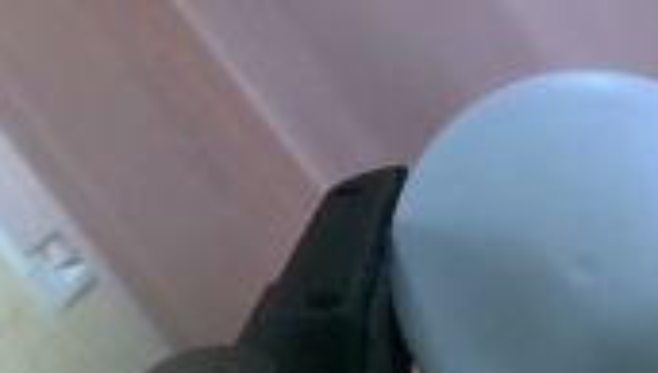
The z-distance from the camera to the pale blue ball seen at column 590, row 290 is 79 mm.
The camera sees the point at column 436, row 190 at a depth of 86 mm.
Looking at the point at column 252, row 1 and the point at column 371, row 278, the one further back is the point at column 252, row 1.
